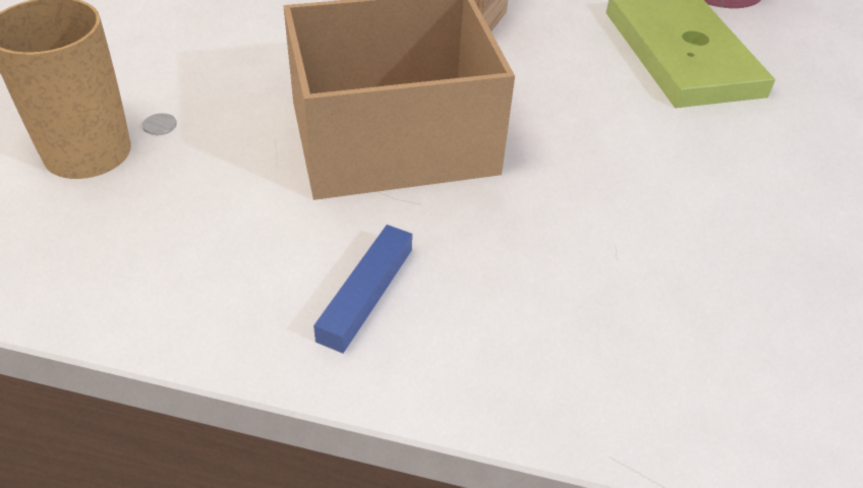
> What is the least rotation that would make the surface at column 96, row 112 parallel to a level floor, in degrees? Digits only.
88
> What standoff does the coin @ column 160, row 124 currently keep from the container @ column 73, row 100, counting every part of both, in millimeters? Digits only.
10
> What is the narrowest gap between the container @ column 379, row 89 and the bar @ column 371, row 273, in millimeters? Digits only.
41
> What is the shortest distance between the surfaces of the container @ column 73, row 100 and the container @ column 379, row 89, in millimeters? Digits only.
98
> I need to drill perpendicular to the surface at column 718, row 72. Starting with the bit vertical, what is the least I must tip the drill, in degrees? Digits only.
0
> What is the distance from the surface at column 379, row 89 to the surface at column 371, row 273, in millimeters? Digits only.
96
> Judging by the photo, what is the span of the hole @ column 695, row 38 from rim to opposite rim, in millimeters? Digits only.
19
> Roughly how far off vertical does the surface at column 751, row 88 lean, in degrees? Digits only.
0
